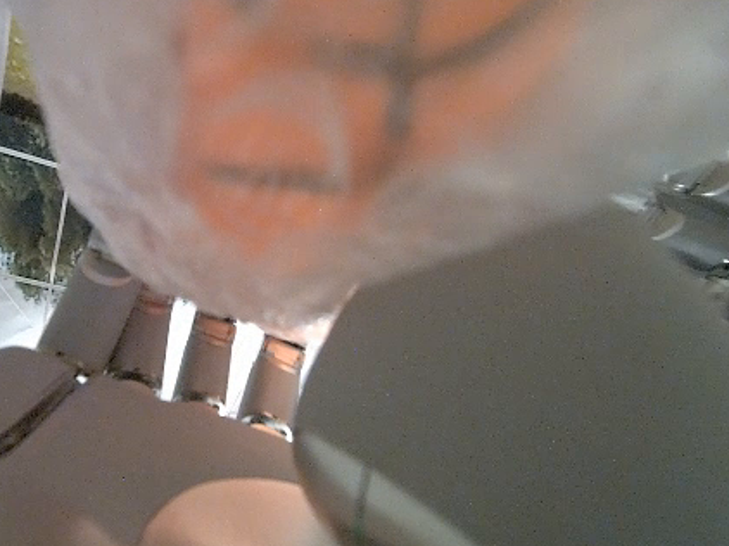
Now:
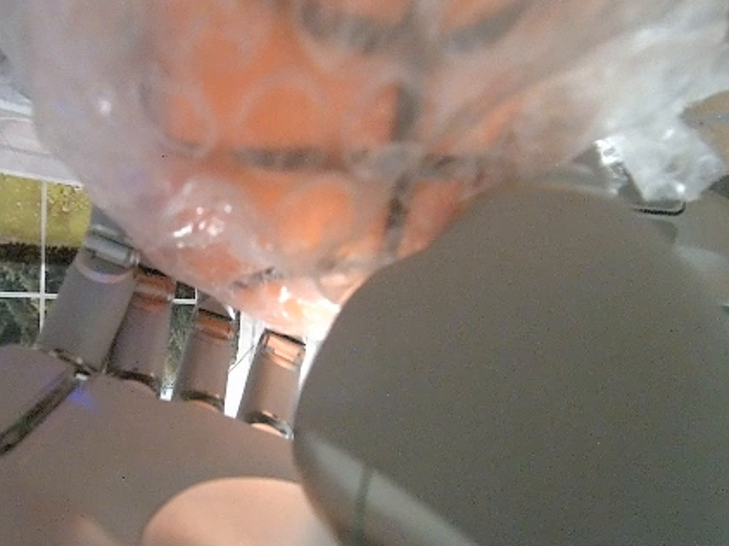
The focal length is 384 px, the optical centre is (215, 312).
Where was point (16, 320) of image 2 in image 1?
[41, 188]
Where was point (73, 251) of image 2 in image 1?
hidden
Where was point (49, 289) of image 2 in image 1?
hidden
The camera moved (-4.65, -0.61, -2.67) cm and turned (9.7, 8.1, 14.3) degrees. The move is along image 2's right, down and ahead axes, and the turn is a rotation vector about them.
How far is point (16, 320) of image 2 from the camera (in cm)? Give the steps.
In image 1: (41, 188)
Lens distortion: small, but non-square pixels can throw off triangulation
Depth ≈ 43.7 cm
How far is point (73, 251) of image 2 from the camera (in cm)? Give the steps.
In image 1: hidden, so can't triangulate
Depth ≈ 46.0 cm
